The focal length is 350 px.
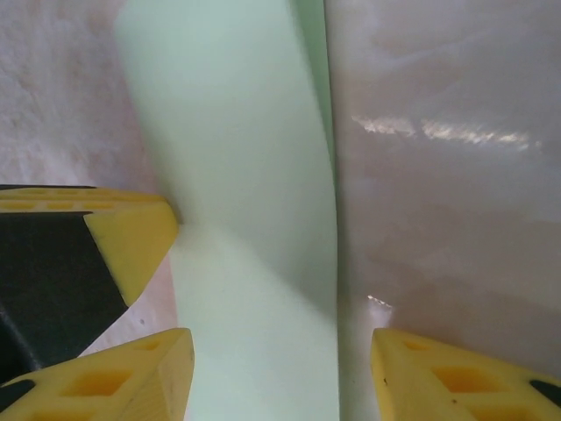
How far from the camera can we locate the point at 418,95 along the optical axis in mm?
77

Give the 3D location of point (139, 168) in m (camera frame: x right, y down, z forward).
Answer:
(-0.066, -0.021, 0.162)

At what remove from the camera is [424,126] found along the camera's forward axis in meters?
0.078

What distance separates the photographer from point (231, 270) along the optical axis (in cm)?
13.0

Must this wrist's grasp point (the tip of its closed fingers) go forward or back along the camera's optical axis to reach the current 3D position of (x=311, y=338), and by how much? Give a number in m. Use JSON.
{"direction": "forward", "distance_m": 0.017}

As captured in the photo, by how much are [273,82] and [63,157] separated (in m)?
0.185

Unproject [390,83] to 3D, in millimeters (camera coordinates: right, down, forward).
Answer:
(26, -31, 81)

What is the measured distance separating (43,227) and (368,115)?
0.092 m

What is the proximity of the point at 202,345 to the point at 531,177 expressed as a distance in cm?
13.8

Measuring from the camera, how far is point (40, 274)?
0.305 feet

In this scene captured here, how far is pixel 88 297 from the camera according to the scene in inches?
4.00

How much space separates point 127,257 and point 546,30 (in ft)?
0.390

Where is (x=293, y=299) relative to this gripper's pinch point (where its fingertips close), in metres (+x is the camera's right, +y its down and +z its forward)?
(0.003, -0.008, 0.019)

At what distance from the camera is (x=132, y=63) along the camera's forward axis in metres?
0.147

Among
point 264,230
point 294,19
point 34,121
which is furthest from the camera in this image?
point 34,121

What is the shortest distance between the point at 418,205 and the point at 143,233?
90 millimetres

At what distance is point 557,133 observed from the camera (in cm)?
6.3

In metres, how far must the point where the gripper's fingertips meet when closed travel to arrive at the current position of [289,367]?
0.032

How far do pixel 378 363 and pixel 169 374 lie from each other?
0.051 m

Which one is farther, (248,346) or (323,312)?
(248,346)

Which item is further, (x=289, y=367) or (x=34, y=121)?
(x=34, y=121)

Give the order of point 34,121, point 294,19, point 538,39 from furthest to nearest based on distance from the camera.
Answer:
point 34,121 → point 294,19 → point 538,39

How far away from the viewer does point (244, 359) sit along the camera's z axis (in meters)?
0.136

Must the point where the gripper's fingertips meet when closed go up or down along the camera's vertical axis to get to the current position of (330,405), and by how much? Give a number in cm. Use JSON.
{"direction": "down", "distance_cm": 2.7}

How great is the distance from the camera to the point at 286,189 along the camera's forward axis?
0.345ft

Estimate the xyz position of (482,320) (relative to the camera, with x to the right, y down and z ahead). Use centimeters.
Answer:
(4.6, 2.4, 7.8)
